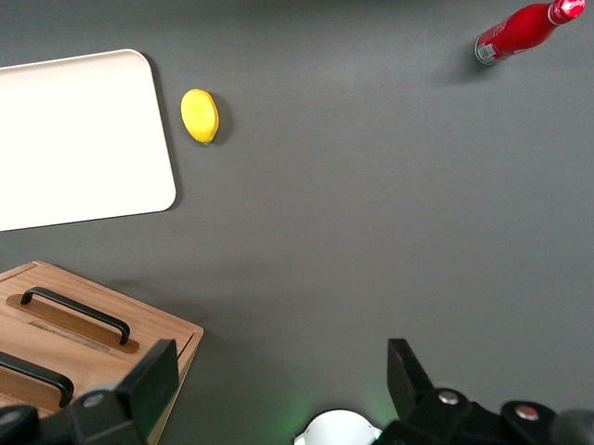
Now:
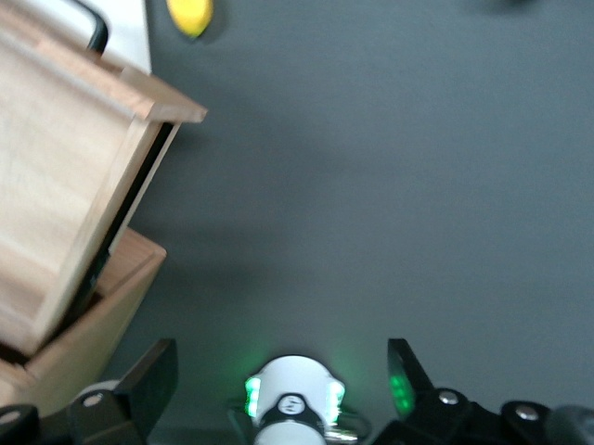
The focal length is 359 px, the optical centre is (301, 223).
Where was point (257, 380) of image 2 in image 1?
[302, 439]
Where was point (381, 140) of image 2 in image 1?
[384, 202]
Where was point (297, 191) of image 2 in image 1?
[315, 258]
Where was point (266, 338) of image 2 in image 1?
[306, 397]
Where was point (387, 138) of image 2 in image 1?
[388, 200]
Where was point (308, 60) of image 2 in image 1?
[308, 145]
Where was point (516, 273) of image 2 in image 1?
[533, 302]
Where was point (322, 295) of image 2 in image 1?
[352, 349]
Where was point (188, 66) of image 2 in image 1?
[205, 166]
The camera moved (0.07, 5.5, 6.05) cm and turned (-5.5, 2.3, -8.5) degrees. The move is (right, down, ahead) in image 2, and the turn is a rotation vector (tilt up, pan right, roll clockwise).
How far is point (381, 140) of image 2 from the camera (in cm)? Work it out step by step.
In image 1: (384, 202)
Lens distortion: small
Corrected for the turn = (384, 202) rotated by (5.5, -2.3, 8.5) degrees = (374, 179)
Parallax in y = 179 - 140 = 39 px
Pixels from centre = 179 - 223 = -44 px
Depth = (focal length * move down - pixels from centre * move ahead) / parallax = (359 * 5.5 - (-44) * 6.05) / 39 = (1974.5 - (-266.2)) / 39 = 2240.7 / 39 = 57.5 cm
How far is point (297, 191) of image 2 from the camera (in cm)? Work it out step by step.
In image 1: (315, 258)
Lens distortion: small
Corrected for the turn = (315, 258) rotated by (5.5, -2.3, 8.5) degrees = (298, 224)
Parallax in y = 224 - 191 = 33 px
Pixels from centre = 224 - 223 = 1 px
Depth = (focal length * move down - pixels from centre * move ahead) / parallax = (359 * 5.5 - 1 * 6.05) / 33 = (1974.5 - 6.05) / 33 = 1968.45 / 33 = 59.6 cm
